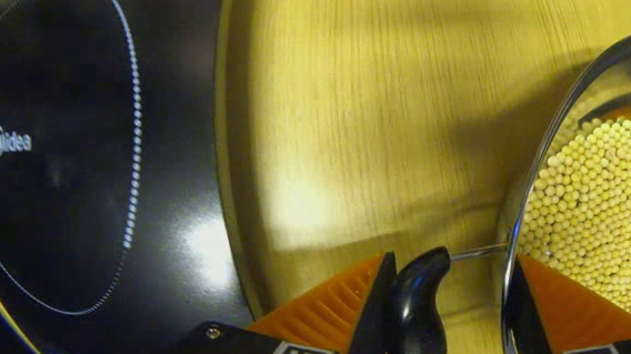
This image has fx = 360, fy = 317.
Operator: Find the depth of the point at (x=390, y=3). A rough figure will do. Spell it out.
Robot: Nineteen centimetres
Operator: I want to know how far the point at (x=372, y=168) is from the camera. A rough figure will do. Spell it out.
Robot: Eighteen centimetres
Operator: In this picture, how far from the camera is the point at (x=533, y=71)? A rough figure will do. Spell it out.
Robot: Eighteen centimetres
